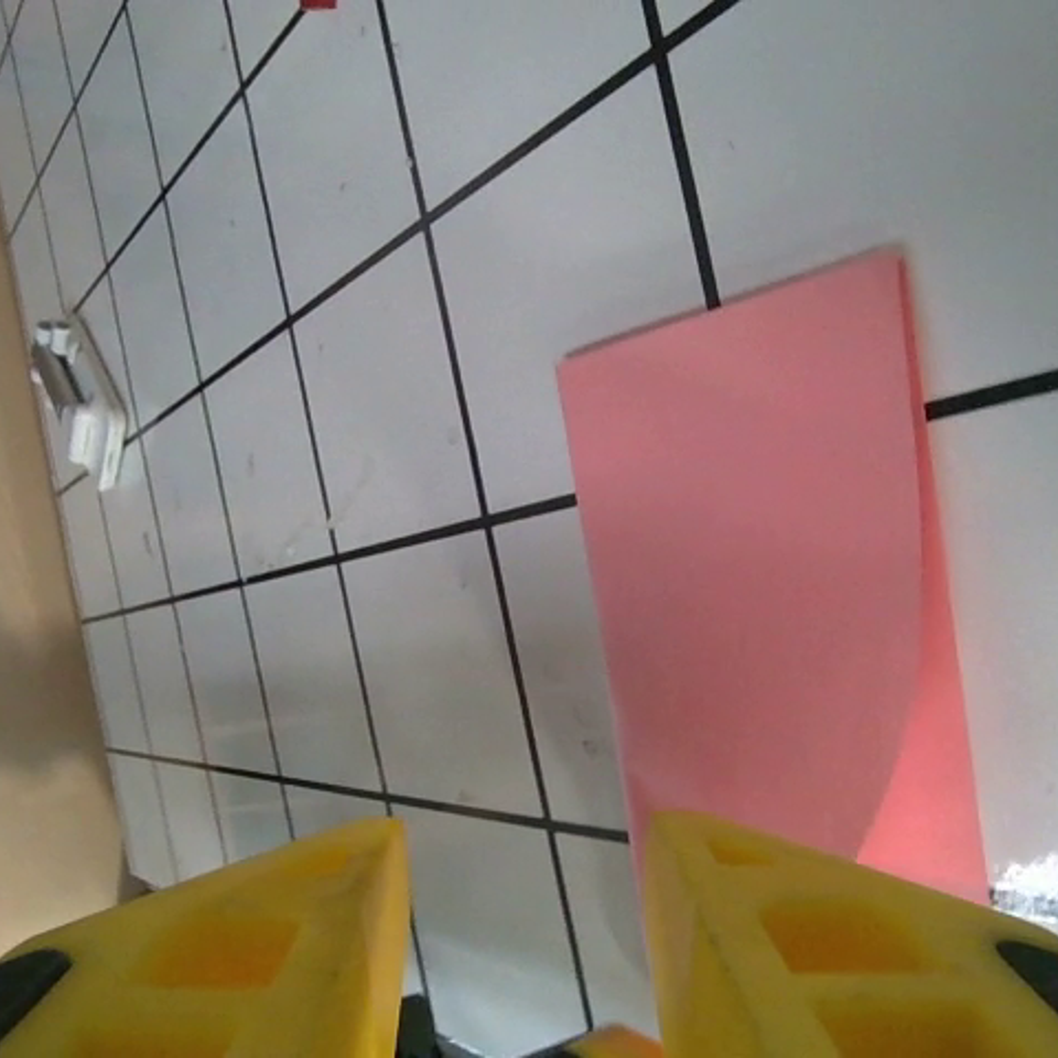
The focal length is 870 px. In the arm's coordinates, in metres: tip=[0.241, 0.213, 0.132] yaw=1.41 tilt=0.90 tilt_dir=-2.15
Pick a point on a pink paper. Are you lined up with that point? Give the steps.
Pink paper: at (748, 439)
Spot straight below the gripper: (988, 646)
Offset right in the picture: about -0.054 m
Offset up in the picture: about 0.041 m
Picture right, in the arm's axes = (cos(yaw), sin(yaw)) = (cos(1.41), sin(1.41)) = (0.160, 0.987)
Picture up, in the arm's axes = (-sin(yaw), cos(yaw)) = (-0.987, 0.160)
Move = offset right * picture right + offset up * picture up = -0.054 * (0.160, 0.987) + 0.041 * (-0.987, 0.160) = (-0.049, -0.047) m
New position = tip + move = (0.241, 0.213) + (-0.049, -0.047) = (0.192, 0.166) m
Distance to move = sqrt((-0.049)^2 + (-0.047)^2) = 0.068 m
Lined up (within 0.02 m)? 0.068 >= 0.02, so no
